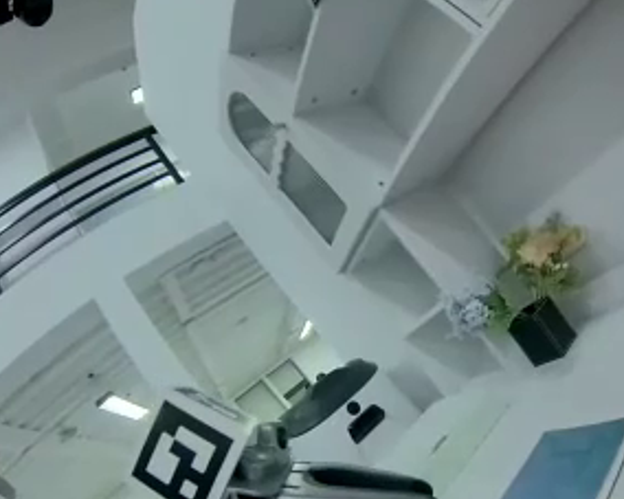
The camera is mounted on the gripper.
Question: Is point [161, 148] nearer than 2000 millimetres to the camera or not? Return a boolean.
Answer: False

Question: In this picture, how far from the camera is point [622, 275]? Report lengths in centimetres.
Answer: Somewhere near 51.6 centimetres.

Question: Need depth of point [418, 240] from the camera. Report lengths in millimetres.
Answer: Somewhere near 722 millimetres.

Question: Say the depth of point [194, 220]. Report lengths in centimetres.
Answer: It's about 245.9 centimetres away.

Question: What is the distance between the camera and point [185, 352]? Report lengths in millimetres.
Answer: Maybe 3703 millimetres.

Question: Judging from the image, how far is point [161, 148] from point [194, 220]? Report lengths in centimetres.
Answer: Best guess: 100.5 centimetres.

